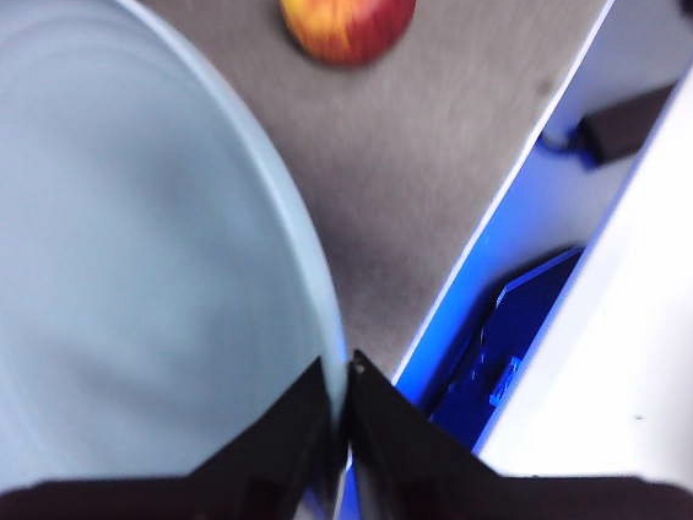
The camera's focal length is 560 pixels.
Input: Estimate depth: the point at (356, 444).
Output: 10.8 centimeters
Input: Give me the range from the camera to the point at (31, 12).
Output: 15.1 centimeters
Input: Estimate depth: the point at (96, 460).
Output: 19.8 centimeters
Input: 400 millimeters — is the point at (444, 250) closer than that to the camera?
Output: yes
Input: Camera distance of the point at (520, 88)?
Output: 31.0 centimeters
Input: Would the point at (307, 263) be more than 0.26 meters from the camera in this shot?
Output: no
